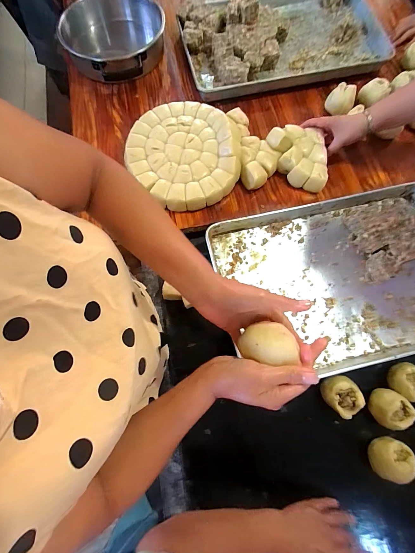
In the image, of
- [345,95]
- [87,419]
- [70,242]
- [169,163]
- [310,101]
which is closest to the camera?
[87,419]

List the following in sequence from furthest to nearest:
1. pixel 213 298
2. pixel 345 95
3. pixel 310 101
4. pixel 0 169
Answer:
pixel 310 101 > pixel 345 95 > pixel 213 298 > pixel 0 169

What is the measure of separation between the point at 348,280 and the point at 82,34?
1145 mm

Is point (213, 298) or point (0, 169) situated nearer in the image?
point (0, 169)

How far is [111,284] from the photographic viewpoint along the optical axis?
0.264m

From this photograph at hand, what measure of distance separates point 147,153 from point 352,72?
675 millimetres

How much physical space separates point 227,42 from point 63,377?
3.337ft

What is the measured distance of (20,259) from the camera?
0.181m

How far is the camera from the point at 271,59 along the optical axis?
31.06 inches

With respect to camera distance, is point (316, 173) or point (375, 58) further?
point (375, 58)

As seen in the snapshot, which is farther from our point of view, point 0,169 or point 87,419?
point 87,419

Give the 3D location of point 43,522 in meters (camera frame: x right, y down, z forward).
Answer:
(-0.108, 0.162, 0.154)

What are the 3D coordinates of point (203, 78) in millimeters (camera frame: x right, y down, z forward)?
(-15, -618, 802)

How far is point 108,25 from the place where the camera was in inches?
35.53

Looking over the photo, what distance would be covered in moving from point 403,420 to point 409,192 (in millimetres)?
576

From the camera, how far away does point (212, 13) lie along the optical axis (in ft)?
2.706

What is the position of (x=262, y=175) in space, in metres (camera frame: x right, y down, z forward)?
(0.141, -0.263, 0.669)

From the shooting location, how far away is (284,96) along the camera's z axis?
0.813 metres

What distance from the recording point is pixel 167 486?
1.729ft

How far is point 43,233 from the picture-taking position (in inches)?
7.84

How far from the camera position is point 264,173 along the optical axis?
671 millimetres

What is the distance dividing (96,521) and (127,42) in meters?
1.347

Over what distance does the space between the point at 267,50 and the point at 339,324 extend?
0.835 metres
